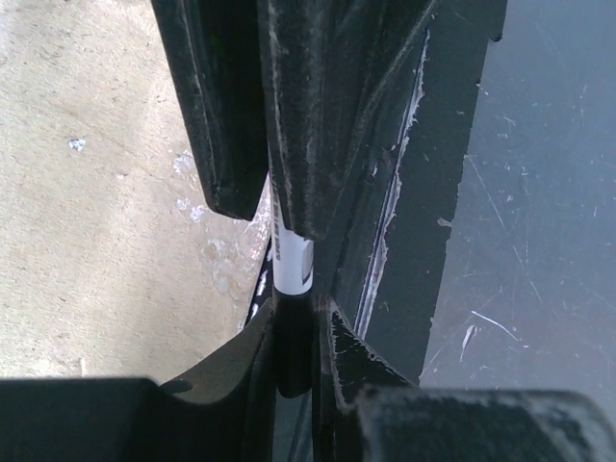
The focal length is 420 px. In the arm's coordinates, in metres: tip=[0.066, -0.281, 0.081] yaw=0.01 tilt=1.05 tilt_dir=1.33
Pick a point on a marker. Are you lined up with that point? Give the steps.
Marker: at (293, 260)
Spot straight below the gripper: (254, 301)
Error right in the picture ≈ -0.020 m (measured in the arm's xy plane; from this camera angle, the point appears right of the landing spot)
Error up in the picture ≈ 0.010 m
Picture right, in the arm's axes = (cos(yaw), sin(yaw)) = (cos(0.01), sin(0.01)) = (1.000, 0.010)
Picture up, in the arm's axes = (-sin(yaw), cos(yaw)) = (-0.010, 1.000)
Move = error right × picture right + error up × picture up = -0.020 × (1.000, 0.010) + 0.010 × (-0.010, 1.000) = (-0.020, 0.010) m
New position = tip + move = (0.066, -0.281) + (-0.020, 0.010) = (0.046, -0.271) m
Length of the move = √((-0.020)² + 0.010²) = 0.022 m
Lined up (within 0.02 m)? 0.022 ≥ 0.02, so no
